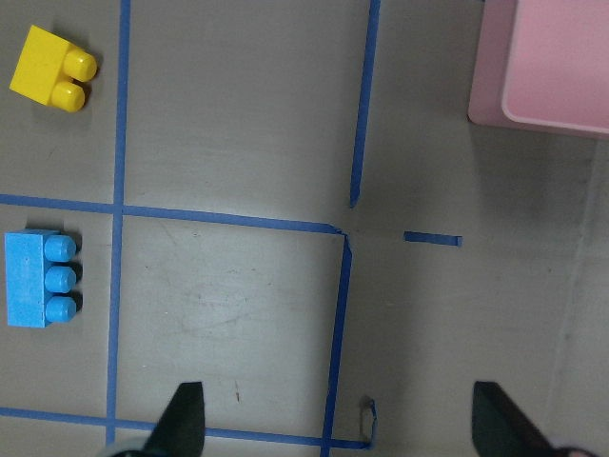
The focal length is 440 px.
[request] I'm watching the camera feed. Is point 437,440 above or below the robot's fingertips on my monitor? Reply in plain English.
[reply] Point 437,440 appears below the robot's fingertips in the photo.
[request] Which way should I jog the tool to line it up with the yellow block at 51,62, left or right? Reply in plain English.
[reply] To line up with the yellow block at 51,62, the gripper must shift left.
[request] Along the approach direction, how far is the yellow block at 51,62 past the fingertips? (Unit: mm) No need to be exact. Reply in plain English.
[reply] The approach-axis offset between the TCP and the yellow block at 51,62 is 265 mm.
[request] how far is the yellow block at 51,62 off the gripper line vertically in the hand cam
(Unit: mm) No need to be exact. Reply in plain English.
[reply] In the tool frame, the up-or-down offset from the tool line to the yellow block at 51,62 is 183 mm up.
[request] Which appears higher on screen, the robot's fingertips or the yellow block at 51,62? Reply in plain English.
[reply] In the picture, the yellow block at 51,62 appears higher than the robot's fingertips.
